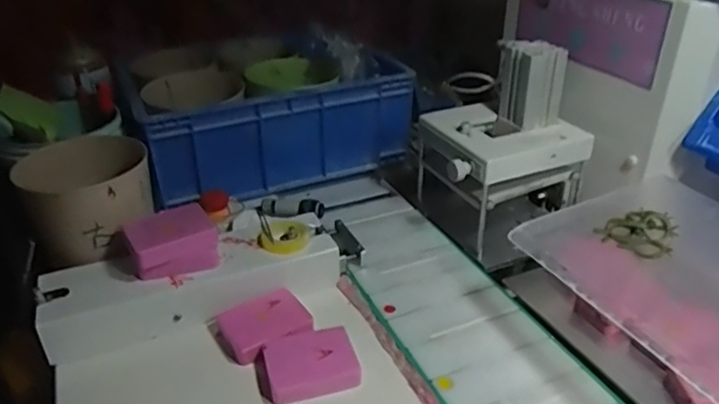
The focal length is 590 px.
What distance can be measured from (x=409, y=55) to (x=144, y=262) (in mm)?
969

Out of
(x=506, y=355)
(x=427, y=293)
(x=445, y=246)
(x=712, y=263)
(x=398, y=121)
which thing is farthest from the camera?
(x=398, y=121)

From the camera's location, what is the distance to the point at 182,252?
0.495m

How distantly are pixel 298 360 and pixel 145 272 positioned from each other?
0.149m

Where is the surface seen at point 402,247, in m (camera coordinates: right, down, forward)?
(0.044, 0.046, 0.594)

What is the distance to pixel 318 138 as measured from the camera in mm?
706

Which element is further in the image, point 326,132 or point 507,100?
point 326,132

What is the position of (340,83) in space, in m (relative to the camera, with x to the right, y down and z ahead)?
(-0.022, -0.140, 0.691)

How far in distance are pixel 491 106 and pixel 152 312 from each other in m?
0.411

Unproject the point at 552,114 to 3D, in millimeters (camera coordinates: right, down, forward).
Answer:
(197, -89, 597)

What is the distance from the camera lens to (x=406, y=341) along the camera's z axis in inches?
19.15

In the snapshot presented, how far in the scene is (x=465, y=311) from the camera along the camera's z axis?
1.688ft

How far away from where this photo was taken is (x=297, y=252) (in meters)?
0.537

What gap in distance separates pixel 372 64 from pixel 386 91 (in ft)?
0.175

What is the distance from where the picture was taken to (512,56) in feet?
1.893

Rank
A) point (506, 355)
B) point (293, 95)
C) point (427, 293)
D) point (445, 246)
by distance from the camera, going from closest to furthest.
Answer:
point (506, 355) < point (427, 293) < point (445, 246) < point (293, 95)

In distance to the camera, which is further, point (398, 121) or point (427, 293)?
point (398, 121)

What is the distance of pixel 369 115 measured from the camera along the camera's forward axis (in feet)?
2.344

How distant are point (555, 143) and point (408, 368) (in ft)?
0.857

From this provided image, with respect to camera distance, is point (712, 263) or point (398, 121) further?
point (398, 121)

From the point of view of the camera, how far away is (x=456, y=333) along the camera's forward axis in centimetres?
49.1

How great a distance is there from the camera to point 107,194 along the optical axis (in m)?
0.498

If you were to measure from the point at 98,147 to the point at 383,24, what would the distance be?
0.902 meters
